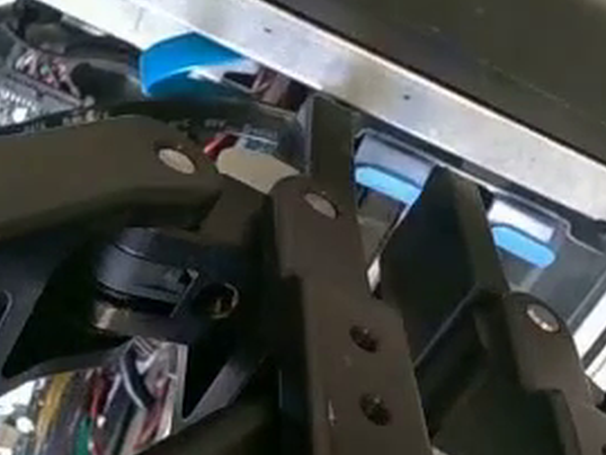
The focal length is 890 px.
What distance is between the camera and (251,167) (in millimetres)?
125

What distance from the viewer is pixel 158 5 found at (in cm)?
16.0

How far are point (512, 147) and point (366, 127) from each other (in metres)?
0.031

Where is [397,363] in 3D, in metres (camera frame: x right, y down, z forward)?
(0.010, 0.014, 0.091)

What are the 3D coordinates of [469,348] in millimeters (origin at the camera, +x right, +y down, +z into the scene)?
(22, 16, 117)

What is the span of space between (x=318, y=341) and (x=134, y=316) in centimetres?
3.3

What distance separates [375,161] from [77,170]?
93 mm

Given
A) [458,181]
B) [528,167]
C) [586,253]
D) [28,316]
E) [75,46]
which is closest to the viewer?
[28,316]

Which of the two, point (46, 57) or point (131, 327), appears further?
point (46, 57)

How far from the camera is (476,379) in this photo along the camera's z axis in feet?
0.370

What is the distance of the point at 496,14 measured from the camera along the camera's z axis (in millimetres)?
157

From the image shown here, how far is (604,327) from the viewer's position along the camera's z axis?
0.630 feet

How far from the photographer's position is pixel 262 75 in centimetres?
17.4

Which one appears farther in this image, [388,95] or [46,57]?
[46,57]

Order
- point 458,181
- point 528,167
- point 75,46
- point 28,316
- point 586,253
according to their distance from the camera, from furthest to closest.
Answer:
point 75,46 > point 586,253 > point 528,167 > point 458,181 > point 28,316

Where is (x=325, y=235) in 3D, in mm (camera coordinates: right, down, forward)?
(3, 1, 108)

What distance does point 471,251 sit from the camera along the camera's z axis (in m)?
0.129

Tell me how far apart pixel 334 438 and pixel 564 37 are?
10.7cm

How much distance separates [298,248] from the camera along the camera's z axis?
103 mm

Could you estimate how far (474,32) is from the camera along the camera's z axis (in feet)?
0.519

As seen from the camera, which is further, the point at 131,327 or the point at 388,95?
the point at 388,95

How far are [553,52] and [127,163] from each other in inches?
3.51
